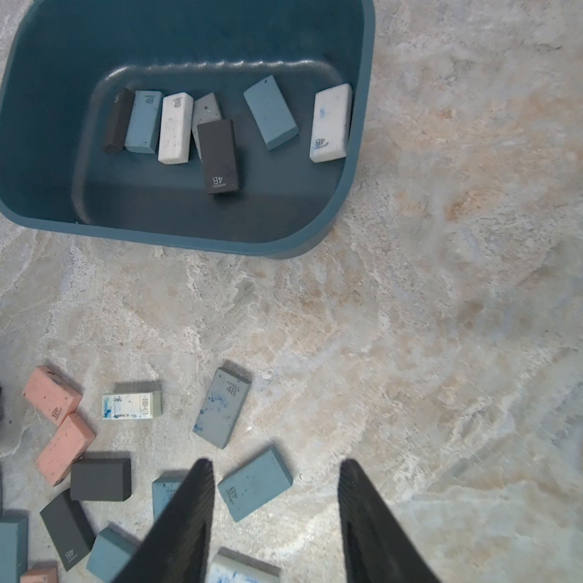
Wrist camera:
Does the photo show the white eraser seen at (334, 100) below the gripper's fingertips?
Nope.
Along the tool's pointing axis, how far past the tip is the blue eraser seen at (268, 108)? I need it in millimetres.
Close to 202 mm.
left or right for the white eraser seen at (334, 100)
My answer: right.
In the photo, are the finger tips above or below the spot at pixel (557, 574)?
The finger tips appear above the spot at pixel (557, 574) in the photo.
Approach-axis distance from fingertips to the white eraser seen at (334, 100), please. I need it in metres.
Around 0.189 m to go.
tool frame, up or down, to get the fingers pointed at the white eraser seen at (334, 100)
Shift up.
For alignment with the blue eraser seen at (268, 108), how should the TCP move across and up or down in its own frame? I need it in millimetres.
You'd move 10 mm to the left and 93 mm up.
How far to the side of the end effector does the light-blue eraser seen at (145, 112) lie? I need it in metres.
Estimate: 0.107 m to the left.
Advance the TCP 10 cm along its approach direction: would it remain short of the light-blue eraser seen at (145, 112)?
yep
